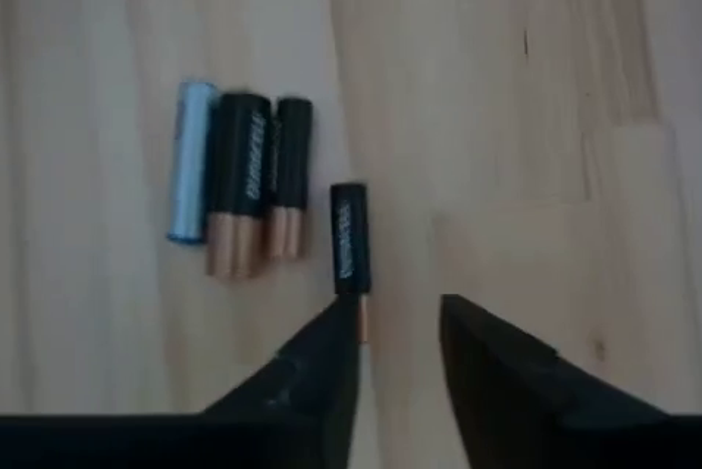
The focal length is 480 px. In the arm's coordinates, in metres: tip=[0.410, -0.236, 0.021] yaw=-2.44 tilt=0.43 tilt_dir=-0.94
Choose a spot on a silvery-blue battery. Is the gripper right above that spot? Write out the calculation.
Silvery-blue battery: pixel (197, 91)
Going straight down, the gripper lands at: (385, 305)
Gap right in the picture ≈ -0.051 m
Gap up in the picture ≈ 0.056 m
Picture right, in the arm's axes = (cos(yaw), sin(yaw)) = (cos(-2.44), sin(-2.44)) = (-0.764, -0.645)
Picture up, in the arm's axes = (-sin(yaw), cos(yaw)) = (0.645, -0.764)
Move = gap right × picture right + gap up × picture up = -0.051 × (-0.764, -0.645) + 0.056 × (0.645, -0.764) = (0.075, -0.010) m
New position = tip + move = (0.410, -0.236) + (0.075, -0.010) = (0.485, -0.246) m
Distance to move = √(0.075² + (-0.010)²) = 0.076 m
Lined up (within 0.02 m)? 0.076 ≥ 0.02, so no
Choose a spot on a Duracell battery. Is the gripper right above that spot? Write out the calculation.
Duracell battery: pixel (295, 111)
Going straight down, the gripper lands at: (385, 305)
Gap right in the picture ≈ -0.025 m
Gap up in the picture ≈ 0.051 m
Picture right, in the arm's axes = (cos(yaw), sin(yaw)) = (cos(-2.44), sin(-2.44)) = (-0.764, -0.645)
Picture up, in the arm's axes = (-sin(yaw), cos(yaw)) = (0.645, -0.764)
Move = gap right × picture right + gap up × picture up = -0.025 × (-0.764, -0.645) + 0.051 × (0.645, -0.764) = (0.052, -0.023) m
New position = tip + move = (0.410, -0.236) + (0.052, -0.023) = (0.462, -0.259) m
Distance to move = √(0.052² + (-0.023)²) = 0.057 m
Lined up (within 0.02 m)? 0.057 ≥ 0.02, so no
